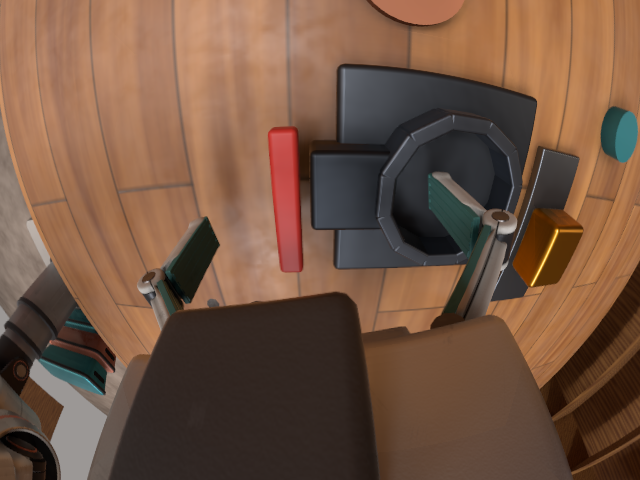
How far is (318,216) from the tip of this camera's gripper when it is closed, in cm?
0.6

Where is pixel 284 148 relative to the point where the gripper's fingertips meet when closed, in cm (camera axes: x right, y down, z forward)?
(-1.6, -2.6, -4.2)

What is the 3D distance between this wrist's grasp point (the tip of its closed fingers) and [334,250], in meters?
0.057

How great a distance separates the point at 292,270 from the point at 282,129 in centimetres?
8.6

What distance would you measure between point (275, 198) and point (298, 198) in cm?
1.2

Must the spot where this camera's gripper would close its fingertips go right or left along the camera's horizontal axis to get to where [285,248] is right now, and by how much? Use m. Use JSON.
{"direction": "left", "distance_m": 0.019}

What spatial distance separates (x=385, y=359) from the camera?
0.158ft

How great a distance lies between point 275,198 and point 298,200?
0.49 inches

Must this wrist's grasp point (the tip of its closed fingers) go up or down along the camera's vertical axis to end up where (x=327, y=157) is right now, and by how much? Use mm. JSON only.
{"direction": "up", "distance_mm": 29}

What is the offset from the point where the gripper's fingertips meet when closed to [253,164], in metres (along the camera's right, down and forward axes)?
(-0.046, -0.036, 0.019)

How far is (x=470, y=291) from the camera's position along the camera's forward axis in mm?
78

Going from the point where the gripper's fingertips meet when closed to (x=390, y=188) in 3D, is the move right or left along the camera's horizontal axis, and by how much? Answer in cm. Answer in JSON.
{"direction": "right", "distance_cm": 4.4}

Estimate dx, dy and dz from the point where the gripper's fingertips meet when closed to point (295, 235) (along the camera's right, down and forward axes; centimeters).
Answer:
(-1.2, 1.7, -1.4)

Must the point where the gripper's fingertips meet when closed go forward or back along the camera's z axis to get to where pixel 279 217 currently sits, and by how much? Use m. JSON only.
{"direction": "back", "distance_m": 0.021}

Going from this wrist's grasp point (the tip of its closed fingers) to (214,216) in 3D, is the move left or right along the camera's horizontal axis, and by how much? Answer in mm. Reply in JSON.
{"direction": "left", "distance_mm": 85}

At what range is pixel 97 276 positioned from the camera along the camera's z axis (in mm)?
250

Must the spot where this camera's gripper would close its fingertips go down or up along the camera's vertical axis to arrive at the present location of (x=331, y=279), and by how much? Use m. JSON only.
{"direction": "down", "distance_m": 0.056}

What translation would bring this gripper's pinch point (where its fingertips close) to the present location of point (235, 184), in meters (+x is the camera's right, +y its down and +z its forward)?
(-0.062, -0.023, 0.027)

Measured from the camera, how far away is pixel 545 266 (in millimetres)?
189

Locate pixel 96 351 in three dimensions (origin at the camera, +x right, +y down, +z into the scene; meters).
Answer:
(-0.667, 0.333, 0.579)
